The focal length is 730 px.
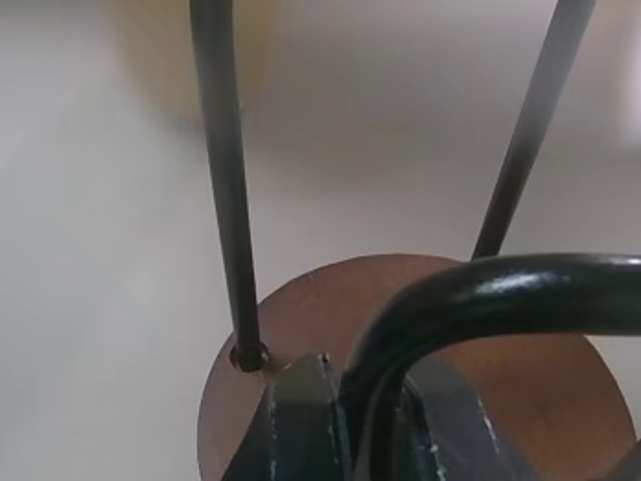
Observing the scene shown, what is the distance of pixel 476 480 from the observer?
6.6cm

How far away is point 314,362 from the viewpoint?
0.08 m

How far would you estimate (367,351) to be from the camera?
0.07 metres

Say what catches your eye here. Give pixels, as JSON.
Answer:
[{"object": "disc", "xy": [516, 365]}]

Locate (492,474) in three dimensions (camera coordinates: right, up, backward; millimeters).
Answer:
(16, -22, -67)

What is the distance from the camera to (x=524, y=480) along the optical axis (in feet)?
0.22

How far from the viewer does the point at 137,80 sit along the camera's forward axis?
0.899 feet

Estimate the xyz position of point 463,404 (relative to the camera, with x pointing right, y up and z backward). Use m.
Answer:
(0.015, -0.017, -0.076)

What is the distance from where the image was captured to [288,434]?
0.07 meters

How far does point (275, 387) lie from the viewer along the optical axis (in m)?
0.08

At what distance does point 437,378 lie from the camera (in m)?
0.08
